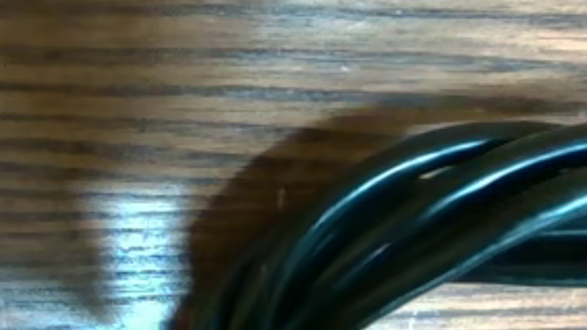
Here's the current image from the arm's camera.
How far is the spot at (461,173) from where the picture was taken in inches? 3.7in
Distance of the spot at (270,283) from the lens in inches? 3.7in
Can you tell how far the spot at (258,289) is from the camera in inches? 3.8in
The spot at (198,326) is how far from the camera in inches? 3.9in
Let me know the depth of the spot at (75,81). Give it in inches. 3.4in
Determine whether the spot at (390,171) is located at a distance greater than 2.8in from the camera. yes
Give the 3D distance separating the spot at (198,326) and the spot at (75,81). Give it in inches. 1.6in
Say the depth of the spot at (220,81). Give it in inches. 3.6in
